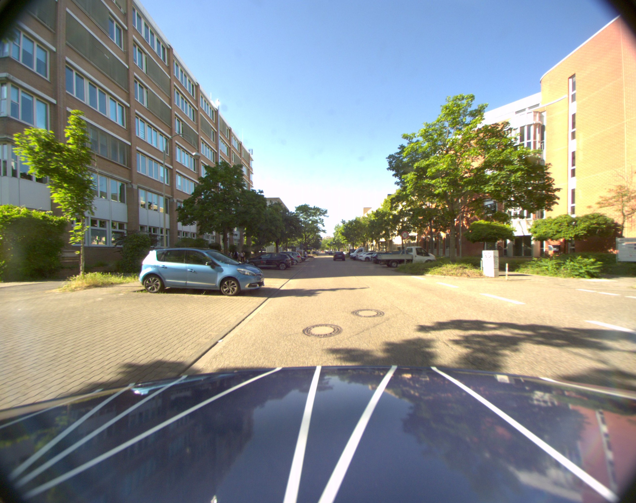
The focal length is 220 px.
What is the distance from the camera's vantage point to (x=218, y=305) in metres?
6.91

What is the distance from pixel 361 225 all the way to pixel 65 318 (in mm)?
51967

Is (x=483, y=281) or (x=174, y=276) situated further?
(x=483, y=281)

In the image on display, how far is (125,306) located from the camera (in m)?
6.24

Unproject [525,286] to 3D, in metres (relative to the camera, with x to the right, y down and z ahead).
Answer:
(9.09, 1.44, 9.82)

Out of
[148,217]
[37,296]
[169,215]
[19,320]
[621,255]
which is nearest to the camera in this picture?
[19,320]

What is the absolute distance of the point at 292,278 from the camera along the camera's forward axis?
46.9ft

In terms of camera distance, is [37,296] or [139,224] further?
[139,224]

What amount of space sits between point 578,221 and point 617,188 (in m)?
4.57

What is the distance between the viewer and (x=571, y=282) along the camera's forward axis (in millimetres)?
10699

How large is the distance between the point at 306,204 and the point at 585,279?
4941 cm

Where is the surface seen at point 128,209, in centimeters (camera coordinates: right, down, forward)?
(-1680, -393, 1971)

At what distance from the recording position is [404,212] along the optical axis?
27833 mm

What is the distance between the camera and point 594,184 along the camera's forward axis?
1924 cm

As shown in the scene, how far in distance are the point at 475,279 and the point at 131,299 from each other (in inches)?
597

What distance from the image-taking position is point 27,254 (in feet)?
33.7

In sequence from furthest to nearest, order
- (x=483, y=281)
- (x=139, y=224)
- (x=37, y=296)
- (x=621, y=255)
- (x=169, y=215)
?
(x=169, y=215)
(x=139, y=224)
(x=621, y=255)
(x=483, y=281)
(x=37, y=296)

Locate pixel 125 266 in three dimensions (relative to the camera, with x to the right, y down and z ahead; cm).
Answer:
(-1208, 79, 1394)

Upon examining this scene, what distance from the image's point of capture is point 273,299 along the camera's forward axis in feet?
27.2

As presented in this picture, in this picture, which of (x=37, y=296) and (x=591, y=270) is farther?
(x=591, y=270)

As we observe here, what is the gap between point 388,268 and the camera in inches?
777

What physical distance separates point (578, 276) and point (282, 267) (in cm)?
1816

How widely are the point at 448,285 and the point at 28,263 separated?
19377mm
